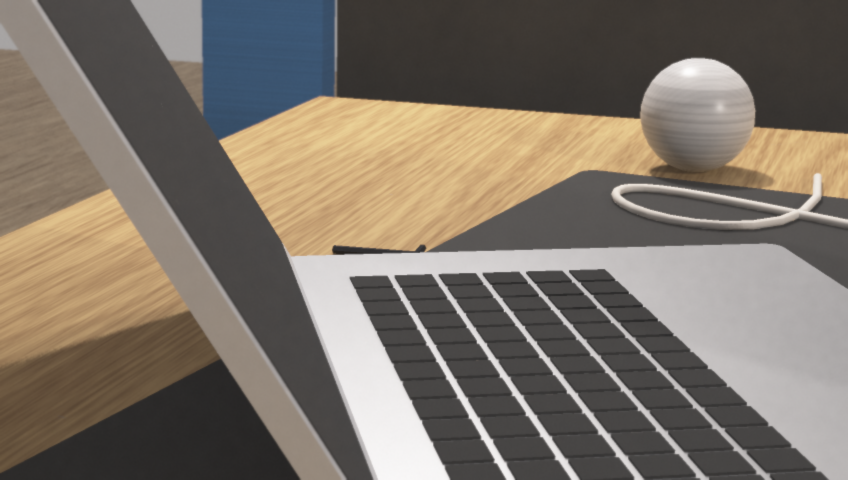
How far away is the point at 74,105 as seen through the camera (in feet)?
1.16

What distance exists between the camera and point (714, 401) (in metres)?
0.55

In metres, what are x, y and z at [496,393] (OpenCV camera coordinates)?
(0.024, 0.052, 0.554)

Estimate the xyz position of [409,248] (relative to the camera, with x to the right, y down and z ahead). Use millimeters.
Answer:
(-7, 4, 789)

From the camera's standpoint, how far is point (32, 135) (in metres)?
4.34

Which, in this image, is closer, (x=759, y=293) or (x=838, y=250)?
(x=759, y=293)

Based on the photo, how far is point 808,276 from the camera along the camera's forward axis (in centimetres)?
70.9

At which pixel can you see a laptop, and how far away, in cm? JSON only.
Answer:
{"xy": [456, 323], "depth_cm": 63.0}

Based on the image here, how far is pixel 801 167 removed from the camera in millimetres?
995

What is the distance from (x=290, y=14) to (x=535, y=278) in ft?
6.58

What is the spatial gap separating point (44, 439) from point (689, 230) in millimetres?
398

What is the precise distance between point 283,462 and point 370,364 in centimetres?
6.9

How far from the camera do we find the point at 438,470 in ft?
1.61

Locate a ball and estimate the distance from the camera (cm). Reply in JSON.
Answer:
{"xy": [697, 115], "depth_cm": 93.7}

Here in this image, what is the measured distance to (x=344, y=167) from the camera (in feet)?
3.17

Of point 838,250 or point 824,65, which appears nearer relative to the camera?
point 838,250

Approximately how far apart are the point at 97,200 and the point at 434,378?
35.8cm

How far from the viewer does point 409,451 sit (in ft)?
1.66

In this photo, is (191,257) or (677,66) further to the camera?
(677,66)
